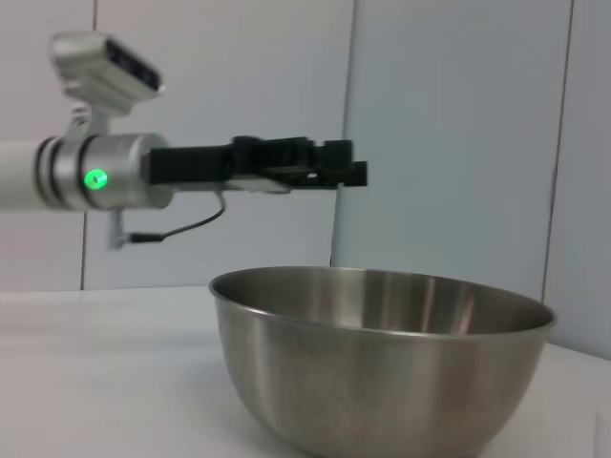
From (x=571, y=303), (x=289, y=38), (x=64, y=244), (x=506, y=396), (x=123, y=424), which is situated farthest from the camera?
(x=289, y=38)

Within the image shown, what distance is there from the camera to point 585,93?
647 mm

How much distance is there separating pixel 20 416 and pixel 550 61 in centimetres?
63.9

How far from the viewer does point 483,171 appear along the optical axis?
75.9 centimetres

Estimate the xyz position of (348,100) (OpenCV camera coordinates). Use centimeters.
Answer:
(6.2, -21.7, 96.8)

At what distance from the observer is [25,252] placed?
0.746 m

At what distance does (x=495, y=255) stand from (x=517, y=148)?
0.138 m

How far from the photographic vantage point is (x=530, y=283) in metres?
0.712

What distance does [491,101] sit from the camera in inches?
29.40

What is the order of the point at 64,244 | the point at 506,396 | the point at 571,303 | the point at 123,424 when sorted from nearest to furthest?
the point at 506,396 < the point at 123,424 < the point at 571,303 < the point at 64,244

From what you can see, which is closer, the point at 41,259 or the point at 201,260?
the point at 41,259

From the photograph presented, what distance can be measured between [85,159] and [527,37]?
0.538 m

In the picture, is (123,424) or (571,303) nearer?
(123,424)

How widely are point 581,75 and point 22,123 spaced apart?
664 mm

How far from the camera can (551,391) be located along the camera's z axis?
501 millimetres

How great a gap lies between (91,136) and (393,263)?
1.827 ft

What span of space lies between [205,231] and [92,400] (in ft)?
1.584

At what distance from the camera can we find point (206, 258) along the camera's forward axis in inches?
34.55

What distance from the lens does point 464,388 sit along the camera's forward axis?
0.936 feet

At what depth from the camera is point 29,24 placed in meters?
0.709

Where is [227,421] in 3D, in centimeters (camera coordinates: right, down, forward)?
(-5.6, 12.7, 38.5)

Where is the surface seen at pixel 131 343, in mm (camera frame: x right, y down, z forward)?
(-170, 107, 546)
